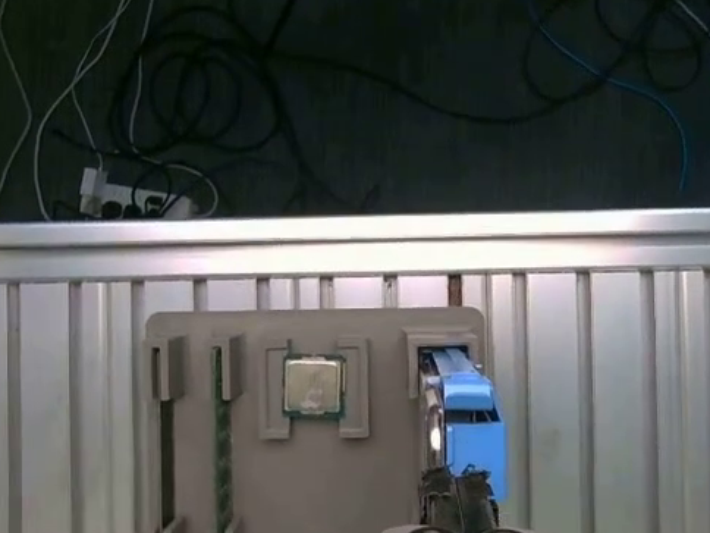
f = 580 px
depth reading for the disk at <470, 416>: 200 mm.
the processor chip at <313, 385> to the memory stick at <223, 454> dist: 66 mm.
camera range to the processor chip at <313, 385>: 341 mm.
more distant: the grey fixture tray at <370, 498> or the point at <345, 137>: The point at <345, 137>.
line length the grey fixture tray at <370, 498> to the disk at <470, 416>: 175 mm.
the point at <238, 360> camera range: 349 mm.
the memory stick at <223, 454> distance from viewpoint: 342 mm.
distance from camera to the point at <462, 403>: 196 mm.
